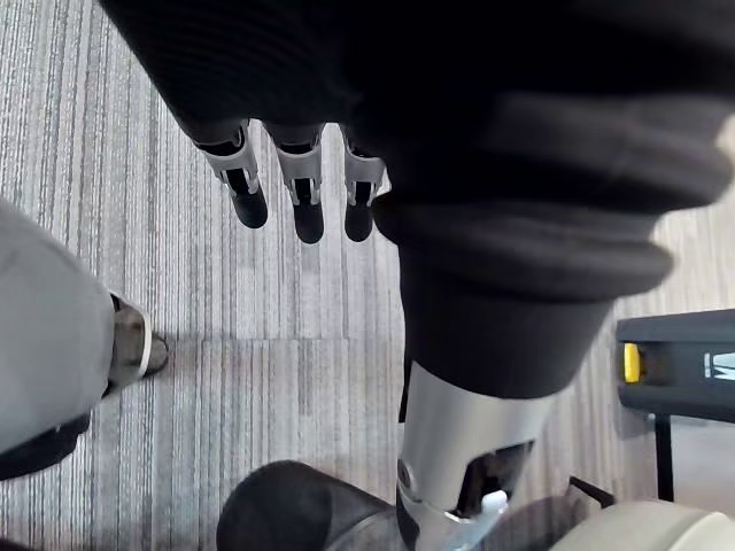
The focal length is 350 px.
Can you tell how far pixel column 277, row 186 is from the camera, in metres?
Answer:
I'd say 0.548 metres.
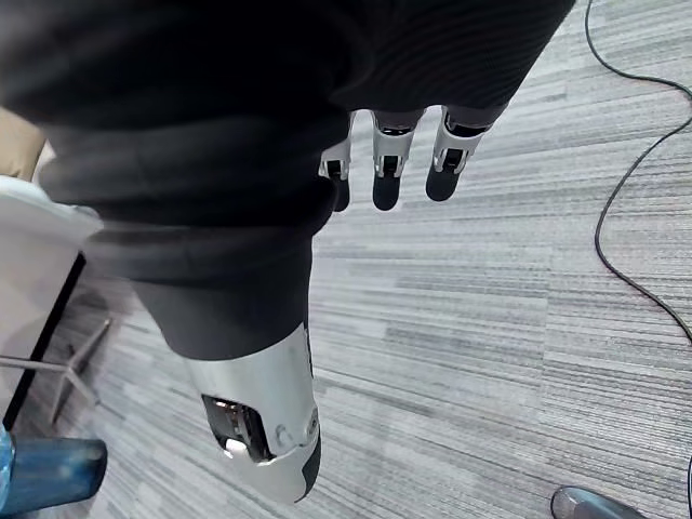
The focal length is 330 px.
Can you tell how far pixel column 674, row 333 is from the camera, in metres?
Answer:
I'd say 0.479 metres.
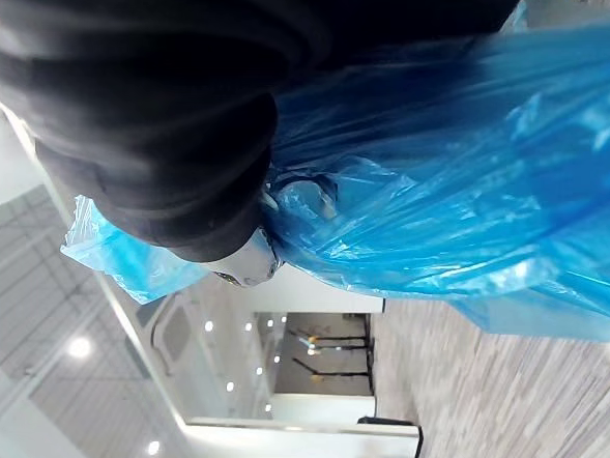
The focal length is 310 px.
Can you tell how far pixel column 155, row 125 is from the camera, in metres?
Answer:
I'd say 0.050 metres.
